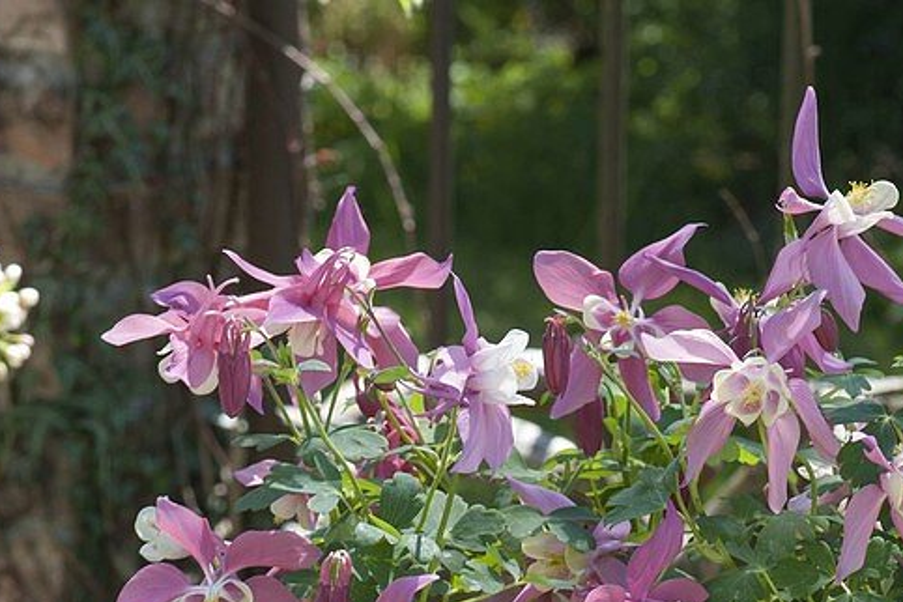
how far is the spot at pixel (x=430, y=494) from the white and pink columbine flower at (x=840, y=230) in real life
Answer in metres. Roughly is fine. Tell me briefly.
=> About 0.2 m apart.
Roughly how far is the spot at pixel (x=888, y=507) from the spot at pixel (x=92, y=200) in the actual scene, in metres? Roughly is fine. Tell me briefly.
=> Around 1.0 m, point to point.
What's the z-distance of the white and pink columbine flower at (x=840, y=230) from the camera, in metres? Roughly is fine. Tell me briefly.
=> Depth: 1.4 m.
Check which of the spot at pixel (x=430, y=494) and the spot at pixel (x=92, y=200) is farther from the camera. Answer in a sentence.
=> The more distant is the spot at pixel (x=92, y=200).
I'd like the distance from the camera to the spot at pixel (x=888, y=507). Answer in metres. Roughly is fine. Answer in a sentence.
=> I'd say 1.4 m.
